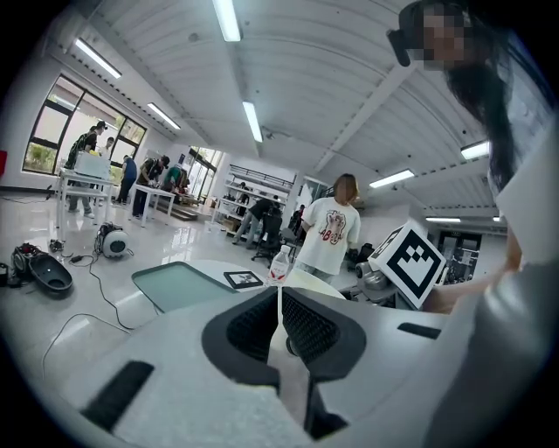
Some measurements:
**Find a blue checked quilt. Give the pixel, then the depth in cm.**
No blue checked quilt in this image

**The point at (390, 192) closer than 800 centimeters to the lens?**
Yes

**Find any tray. Give the pixel, then the depth in cm.**
(180, 285), 36 centimeters

**Depth reading at the point at (311, 145)?**
279 centimeters

